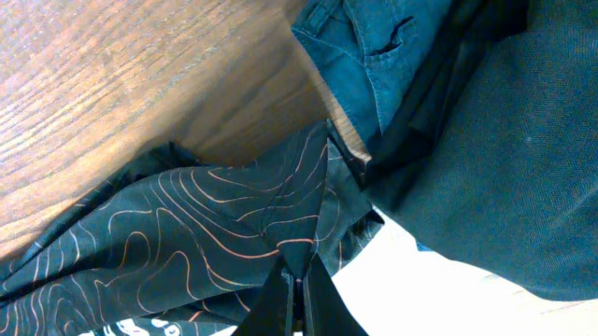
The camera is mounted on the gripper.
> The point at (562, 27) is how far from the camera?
0.128 metres
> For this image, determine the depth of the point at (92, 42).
0.241 metres
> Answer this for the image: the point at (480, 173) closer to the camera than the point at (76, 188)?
yes
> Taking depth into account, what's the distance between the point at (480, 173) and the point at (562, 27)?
0.070 metres
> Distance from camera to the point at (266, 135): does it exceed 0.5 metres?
no
